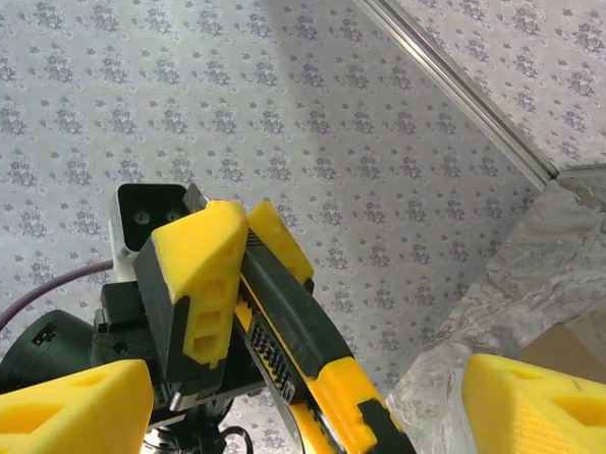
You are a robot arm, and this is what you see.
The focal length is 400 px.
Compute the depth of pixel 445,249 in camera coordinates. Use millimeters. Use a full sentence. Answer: The camera is separated from pixel 445,249 by 813 mm.
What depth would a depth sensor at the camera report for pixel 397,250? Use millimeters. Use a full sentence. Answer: The distance from the camera to pixel 397,250 is 794 mm.
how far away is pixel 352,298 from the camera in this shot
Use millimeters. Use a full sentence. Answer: Pixel 352,298 sits 782 mm from the camera.
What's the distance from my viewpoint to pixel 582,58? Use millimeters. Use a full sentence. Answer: From the viewpoint of this photo, pixel 582,58 is 562 mm away.
